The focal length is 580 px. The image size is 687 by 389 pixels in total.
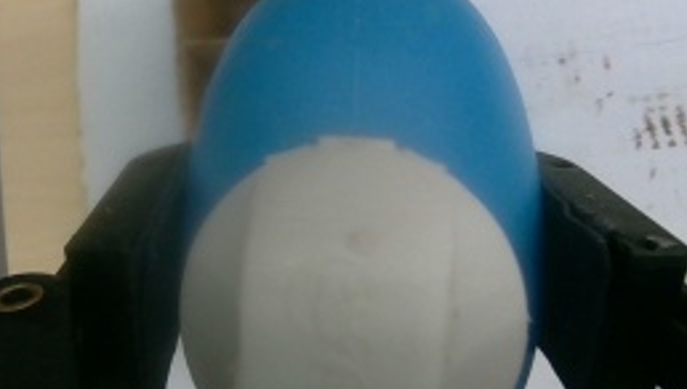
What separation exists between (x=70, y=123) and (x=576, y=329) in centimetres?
45.7

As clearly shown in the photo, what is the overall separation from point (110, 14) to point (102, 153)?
112 millimetres

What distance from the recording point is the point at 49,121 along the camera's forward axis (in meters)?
0.46

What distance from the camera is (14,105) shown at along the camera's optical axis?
0.46 m

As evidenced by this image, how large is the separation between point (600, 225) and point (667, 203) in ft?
1.34

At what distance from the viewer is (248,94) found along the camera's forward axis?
0.268ft

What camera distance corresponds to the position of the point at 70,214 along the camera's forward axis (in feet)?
1.50

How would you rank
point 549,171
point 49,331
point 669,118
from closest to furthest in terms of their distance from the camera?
1. point 49,331
2. point 549,171
3. point 669,118

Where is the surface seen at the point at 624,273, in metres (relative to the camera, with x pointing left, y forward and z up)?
(-0.036, 0.078, -0.010)

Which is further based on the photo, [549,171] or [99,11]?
[99,11]

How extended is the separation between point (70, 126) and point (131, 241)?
0.44m

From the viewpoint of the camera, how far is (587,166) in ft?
1.44

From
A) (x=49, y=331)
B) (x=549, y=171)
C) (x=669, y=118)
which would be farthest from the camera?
(x=669, y=118)

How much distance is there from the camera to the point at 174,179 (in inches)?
3.48

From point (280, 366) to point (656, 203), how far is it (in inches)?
17.47

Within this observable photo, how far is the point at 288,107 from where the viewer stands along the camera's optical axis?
77 mm

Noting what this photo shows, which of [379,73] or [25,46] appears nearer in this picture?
[379,73]

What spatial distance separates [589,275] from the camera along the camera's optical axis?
0.08 metres

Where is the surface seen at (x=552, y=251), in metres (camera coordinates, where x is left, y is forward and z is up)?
(-0.032, 0.092, -0.009)

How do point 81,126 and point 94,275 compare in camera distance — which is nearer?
point 94,275

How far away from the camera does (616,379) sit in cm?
8.4

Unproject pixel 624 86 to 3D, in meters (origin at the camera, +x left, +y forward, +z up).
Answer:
(-0.204, 0.439, 0.079)
